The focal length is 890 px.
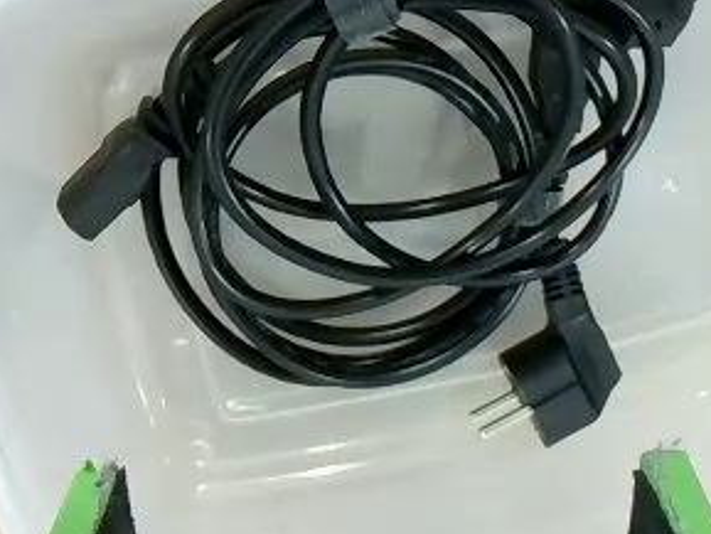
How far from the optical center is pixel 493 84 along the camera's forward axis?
0.908ft

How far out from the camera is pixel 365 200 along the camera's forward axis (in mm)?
299

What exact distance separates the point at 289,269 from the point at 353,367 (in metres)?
0.039

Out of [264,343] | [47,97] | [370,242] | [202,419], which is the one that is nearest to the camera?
[47,97]

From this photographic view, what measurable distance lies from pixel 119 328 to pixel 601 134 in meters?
0.167

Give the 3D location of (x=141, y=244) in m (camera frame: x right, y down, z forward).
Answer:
(-0.070, -0.007, 0.287)

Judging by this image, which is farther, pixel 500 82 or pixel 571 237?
pixel 571 237

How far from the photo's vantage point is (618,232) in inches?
12.62

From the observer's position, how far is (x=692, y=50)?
11.89 inches

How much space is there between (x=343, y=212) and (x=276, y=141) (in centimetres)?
4.5

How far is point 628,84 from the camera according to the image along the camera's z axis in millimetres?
250

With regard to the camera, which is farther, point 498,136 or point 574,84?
point 498,136

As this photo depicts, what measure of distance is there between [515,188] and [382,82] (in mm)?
56

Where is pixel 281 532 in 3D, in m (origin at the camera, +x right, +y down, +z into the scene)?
(-0.025, 0.090, 0.295)

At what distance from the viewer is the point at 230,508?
308 millimetres

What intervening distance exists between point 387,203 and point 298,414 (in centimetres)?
8.2

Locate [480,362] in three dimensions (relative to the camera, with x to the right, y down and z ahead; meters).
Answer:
(0.045, 0.035, 0.318)

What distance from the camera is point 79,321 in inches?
10.58

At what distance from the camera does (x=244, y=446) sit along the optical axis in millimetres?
315

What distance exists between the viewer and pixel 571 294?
29.0 cm

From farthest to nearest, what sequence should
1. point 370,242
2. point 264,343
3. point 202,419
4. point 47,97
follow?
point 202,419, point 264,343, point 370,242, point 47,97

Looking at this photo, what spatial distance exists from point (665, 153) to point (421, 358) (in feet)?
0.393

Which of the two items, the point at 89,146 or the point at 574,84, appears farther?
the point at 89,146
